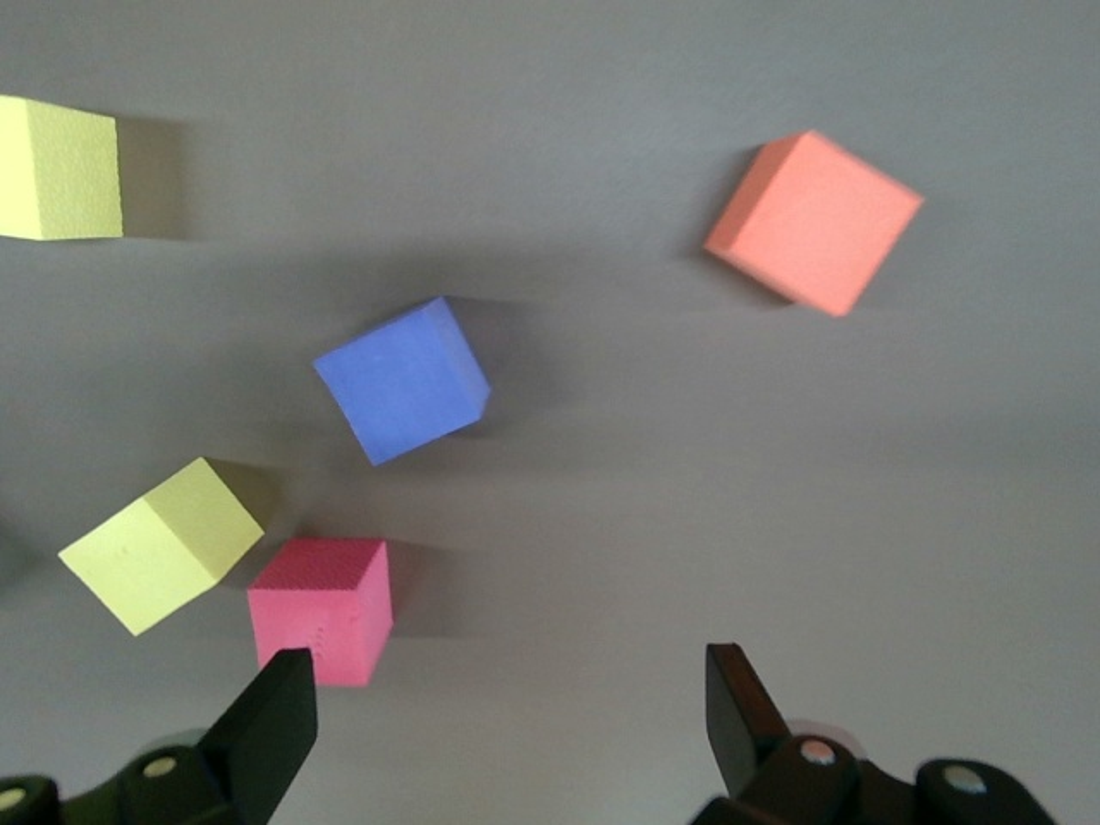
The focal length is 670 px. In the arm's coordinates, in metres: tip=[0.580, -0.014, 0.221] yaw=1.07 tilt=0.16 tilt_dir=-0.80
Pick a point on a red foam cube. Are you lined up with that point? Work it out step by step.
Red foam cube: at (318, 600)
Where the gripper would land: (549, 411)
Offset right in the image ≈ -0.124 m
Offset up in the image ≈ -0.090 m
Image right, in the arm's axes = (cos(yaw), sin(yaw)) = (cos(1.07), sin(1.07)) = (0.480, 0.877)
Image up, in the arm's axes = (-sin(yaw), cos(yaw)) = (-0.877, 0.480)
Move = offset right × image right + offset up × image up = -0.124 × (0.480, 0.877) + (-0.090) × (-0.877, 0.480) = (0.019, -0.152) m
New position = tip + move = (0.580, -0.014) + (0.019, -0.152) = (0.599, -0.166) m
Distance to move = √(0.019² + (-0.152)²) = 0.153 m
Lined up (within 0.02 m)? 0.153 ≥ 0.02, so no
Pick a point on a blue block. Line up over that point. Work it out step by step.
Blue block: at (406, 382)
Where the gripper would land: (549, 411)
Offset right in the image ≈ -0.066 m
Offset up in the image ≈ 0.031 m
Image right, in the arm's axes = (cos(yaw), sin(yaw)) = (cos(1.07), sin(1.07)) = (0.480, 0.877)
Image up, in the arm's axes = (-sin(yaw), cos(yaw)) = (-0.877, 0.480)
Move = offset right × image right + offset up × image up = -0.066 × (0.480, 0.877) + 0.031 × (-0.877, 0.480) = (-0.059, -0.043) m
New position = tip + move = (0.580, -0.014) + (-0.059, -0.043) = (0.521, -0.057) m
Distance to move = √((-0.059)² + (-0.043)²) = 0.073 m
Lined up before moving (within 0.02 m)? 0.073 ≥ 0.02, so no
